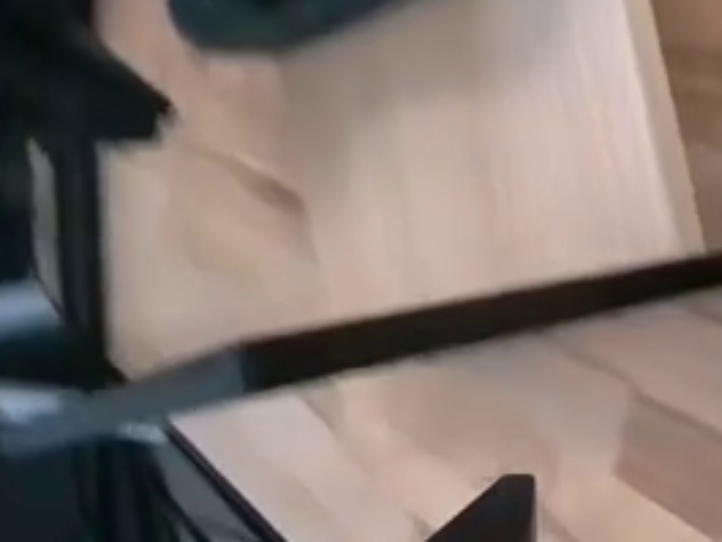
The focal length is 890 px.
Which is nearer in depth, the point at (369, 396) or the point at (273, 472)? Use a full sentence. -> Of the point at (369, 396) and the point at (273, 472), the lower depth value goes to the point at (369, 396).
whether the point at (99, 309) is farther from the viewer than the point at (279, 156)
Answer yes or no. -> Yes
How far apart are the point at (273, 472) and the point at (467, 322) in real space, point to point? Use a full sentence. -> A string stretched from the point at (273, 472) to the point at (467, 322) would measure 41.0 cm.
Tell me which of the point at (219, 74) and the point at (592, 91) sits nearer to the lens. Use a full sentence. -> Between the point at (219, 74) and the point at (592, 91), the one that comes first in depth is the point at (592, 91).
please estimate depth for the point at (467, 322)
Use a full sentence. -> The photo places the point at (467, 322) at a depth of 19.7 cm.
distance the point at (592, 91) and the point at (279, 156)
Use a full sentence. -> distance from the point at (592, 91) to the point at (279, 156) is roughly 27.7 cm
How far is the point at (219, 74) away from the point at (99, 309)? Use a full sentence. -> Between the point at (219, 74) and the point at (99, 309), the distance is 31.4 cm.
